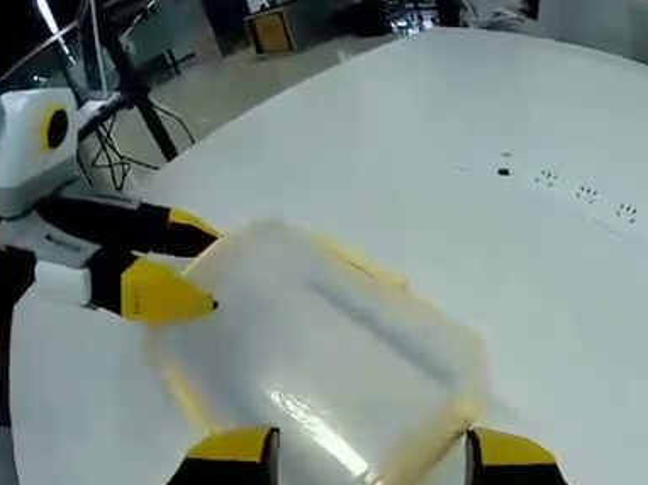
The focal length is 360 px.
1. Order pixel (384, 139) and pixel (124, 395) by distance to the camera: which is closest?
Pixel (124, 395), it seems.
2. please estimate depth for pixel (262, 5)
Report lengths in cm.
Maybe 468.9 centimeters.
3. Is pixel (550, 314) in front of pixel (170, 53), as seen from the camera? Yes or no?
yes
4. Depth of pixel (431, 117) from the viewer in cm?
Pixel (431, 117) sits about 42.3 centimeters away.
5. What's the depth of pixel (514, 172) in this frame in cm?
Close to 30.4 centimeters.
6. Estimate the true distance between pixel (384, 139) and pixel (124, 395). Report lengths in cm.
Straight line: 38.2 centimeters.
7. How long would a straight line from pixel (514, 172) to pixel (262, 5) be in cm?
Roughly 584.8 centimeters.
